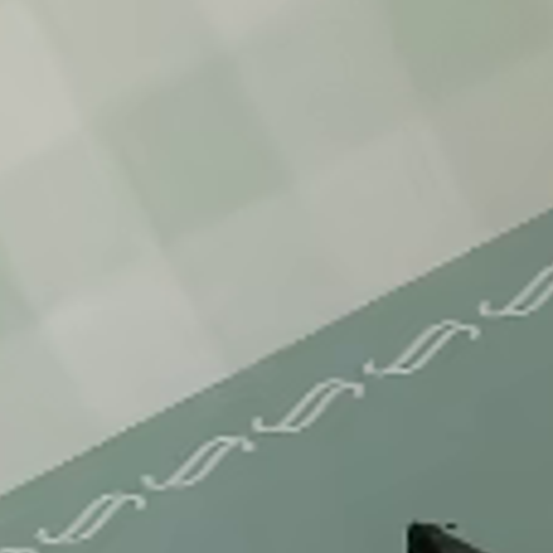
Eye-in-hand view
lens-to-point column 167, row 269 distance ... 314 mm.
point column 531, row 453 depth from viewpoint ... 331 mm.
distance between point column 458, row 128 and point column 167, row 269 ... 85 mm.
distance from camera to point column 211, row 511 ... 326 mm.
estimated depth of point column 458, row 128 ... 314 mm.
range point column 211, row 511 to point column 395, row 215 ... 97 mm.
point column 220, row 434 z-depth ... 323 mm.
